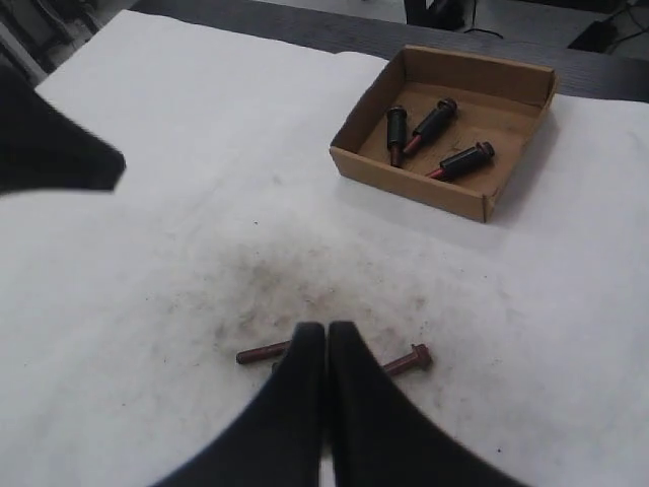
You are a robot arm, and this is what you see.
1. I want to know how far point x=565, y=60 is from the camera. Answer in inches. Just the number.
20.3
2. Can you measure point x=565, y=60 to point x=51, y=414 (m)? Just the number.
0.587
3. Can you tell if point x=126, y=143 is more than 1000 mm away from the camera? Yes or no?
No
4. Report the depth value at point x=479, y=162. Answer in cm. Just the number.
44.8
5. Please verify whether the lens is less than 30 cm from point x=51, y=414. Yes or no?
No
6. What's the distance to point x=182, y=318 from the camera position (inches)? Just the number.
17.7
